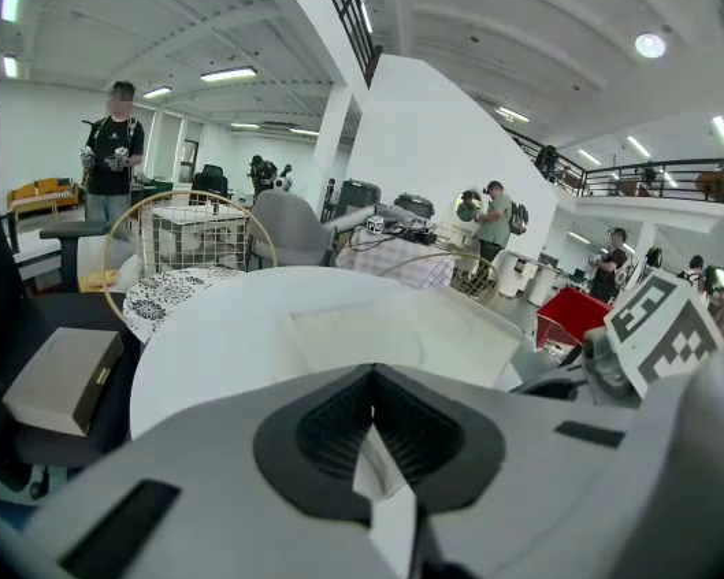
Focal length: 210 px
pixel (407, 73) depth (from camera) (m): 2.462
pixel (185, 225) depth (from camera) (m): 1.097
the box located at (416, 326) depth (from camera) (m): 0.212
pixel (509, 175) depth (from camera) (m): 2.836
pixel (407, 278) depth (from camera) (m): 1.212
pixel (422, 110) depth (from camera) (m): 2.701
